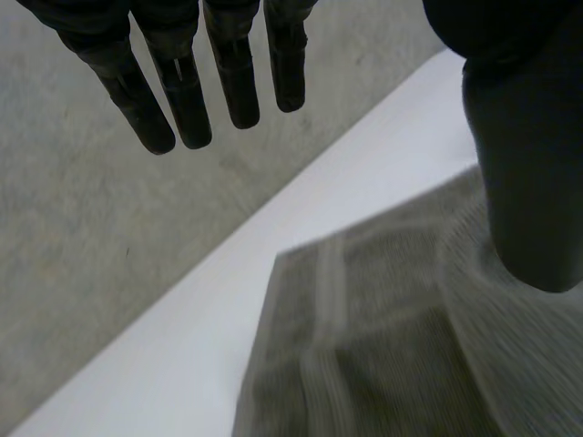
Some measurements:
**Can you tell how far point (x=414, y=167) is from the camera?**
20.0 inches

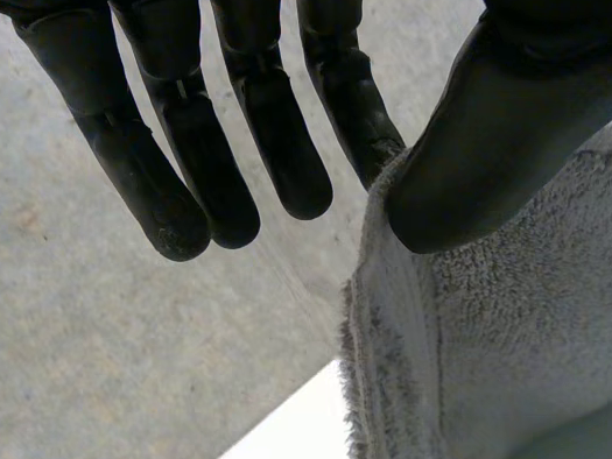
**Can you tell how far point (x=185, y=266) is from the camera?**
25.3 inches

